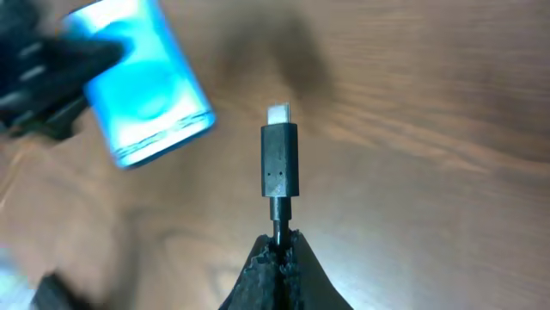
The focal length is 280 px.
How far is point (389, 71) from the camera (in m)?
0.328
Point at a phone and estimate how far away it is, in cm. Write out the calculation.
Pixel: (146, 97)
Opposite edges: (87, 98), (179, 52)
Span in the image = sqrt((179 - 87)^2 + (98 - 52)^2) = 103 px
True span: about 8.4 cm
Depth = focal length * true span / span in the image = 280 * 8.4 / 103 = 22.8 cm
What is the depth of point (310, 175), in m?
0.341
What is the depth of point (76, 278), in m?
0.499
